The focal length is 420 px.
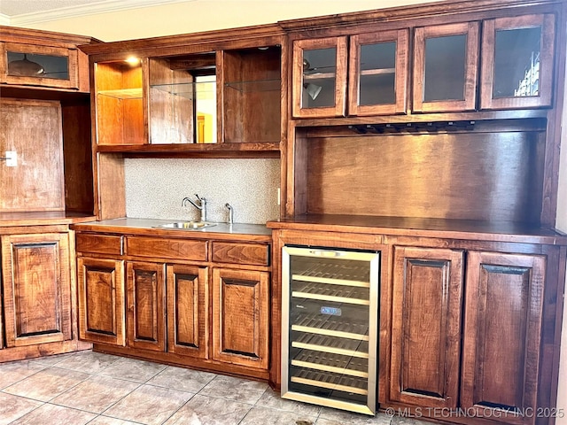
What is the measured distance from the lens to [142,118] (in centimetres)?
334

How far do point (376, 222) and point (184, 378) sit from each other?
1586 millimetres

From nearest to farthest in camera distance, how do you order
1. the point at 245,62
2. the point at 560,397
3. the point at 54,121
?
the point at 560,397 < the point at 245,62 < the point at 54,121

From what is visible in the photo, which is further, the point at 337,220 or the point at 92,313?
the point at 92,313

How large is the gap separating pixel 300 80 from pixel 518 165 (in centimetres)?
140

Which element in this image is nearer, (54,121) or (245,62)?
(245,62)

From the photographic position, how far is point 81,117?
3.56 metres

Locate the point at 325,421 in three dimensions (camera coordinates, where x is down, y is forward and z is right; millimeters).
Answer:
(1124, 2246, 227)

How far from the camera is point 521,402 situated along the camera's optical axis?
81.0 inches

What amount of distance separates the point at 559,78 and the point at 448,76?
52 cm

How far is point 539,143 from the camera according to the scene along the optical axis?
241cm

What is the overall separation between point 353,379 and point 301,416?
0.36 meters

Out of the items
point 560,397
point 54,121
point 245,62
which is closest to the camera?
point 560,397

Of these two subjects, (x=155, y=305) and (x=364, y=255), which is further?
(x=155, y=305)

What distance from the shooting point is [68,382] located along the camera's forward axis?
104 inches

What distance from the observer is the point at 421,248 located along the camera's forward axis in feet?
7.14

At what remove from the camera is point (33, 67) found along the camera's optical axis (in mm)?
3062

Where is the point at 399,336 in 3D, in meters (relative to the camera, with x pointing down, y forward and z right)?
(0.66, 2.24, 0.62)

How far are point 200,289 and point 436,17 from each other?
211 cm

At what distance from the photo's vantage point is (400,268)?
2.22 m

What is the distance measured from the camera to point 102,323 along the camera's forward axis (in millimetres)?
2984

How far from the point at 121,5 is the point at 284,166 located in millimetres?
2123

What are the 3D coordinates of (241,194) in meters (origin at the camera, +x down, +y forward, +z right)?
(-0.14, 3.18, -0.32)
